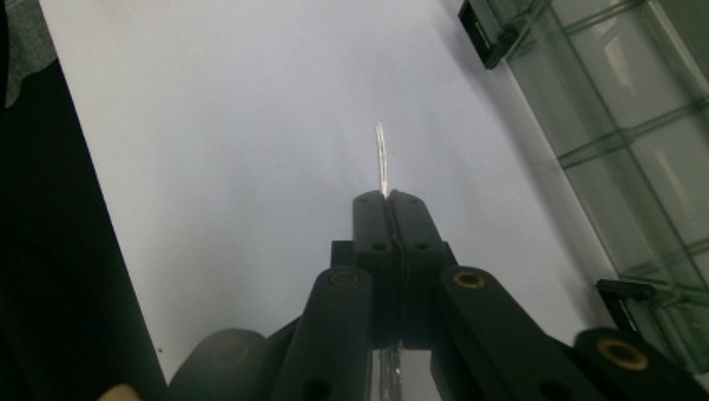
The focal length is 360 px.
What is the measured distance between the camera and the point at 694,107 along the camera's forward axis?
0.140 metres

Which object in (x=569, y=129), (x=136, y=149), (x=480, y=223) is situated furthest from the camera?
(x=136, y=149)

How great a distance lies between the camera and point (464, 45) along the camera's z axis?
0.154 metres

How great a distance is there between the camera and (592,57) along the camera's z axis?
146 mm

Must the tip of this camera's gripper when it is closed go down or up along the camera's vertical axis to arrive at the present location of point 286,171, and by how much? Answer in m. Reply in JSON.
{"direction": "up", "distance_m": 0.019}

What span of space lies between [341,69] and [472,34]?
5.5cm

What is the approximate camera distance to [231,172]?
0.162m

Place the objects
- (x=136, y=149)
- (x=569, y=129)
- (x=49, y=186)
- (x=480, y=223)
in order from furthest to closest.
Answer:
(x=49, y=186) > (x=136, y=149) > (x=480, y=223) > (x=569, y=129)

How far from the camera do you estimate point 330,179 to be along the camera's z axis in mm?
156

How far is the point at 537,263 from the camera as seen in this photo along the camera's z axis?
0.467 ft

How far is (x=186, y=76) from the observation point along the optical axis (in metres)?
0.169

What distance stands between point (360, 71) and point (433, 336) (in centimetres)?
11.9

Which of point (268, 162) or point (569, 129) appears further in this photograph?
point (268, 162)

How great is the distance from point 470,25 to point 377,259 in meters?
0.112

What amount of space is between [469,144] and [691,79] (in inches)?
3.44

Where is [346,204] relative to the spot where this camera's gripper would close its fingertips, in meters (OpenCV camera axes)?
(-0.012, -0.005, 0.041)

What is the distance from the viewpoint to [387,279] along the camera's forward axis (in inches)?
3.18

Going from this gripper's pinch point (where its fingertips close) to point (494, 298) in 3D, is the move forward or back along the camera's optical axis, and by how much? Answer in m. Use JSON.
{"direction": "back", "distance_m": 0.047}

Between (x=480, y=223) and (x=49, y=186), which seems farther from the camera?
(x=49, y=186)

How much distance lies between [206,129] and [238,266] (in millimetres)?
64

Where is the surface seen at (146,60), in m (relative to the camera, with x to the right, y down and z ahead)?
(-0.099, -0.066, 0.172)

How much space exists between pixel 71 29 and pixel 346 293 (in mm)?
205

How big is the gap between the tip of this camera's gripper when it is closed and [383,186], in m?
0.038

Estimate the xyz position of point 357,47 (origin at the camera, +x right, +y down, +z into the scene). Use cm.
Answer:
(0.1, -6.7, 15.9)

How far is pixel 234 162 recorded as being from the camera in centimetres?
16.2

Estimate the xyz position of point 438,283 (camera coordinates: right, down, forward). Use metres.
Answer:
(0.017, 0.017, 0.072)
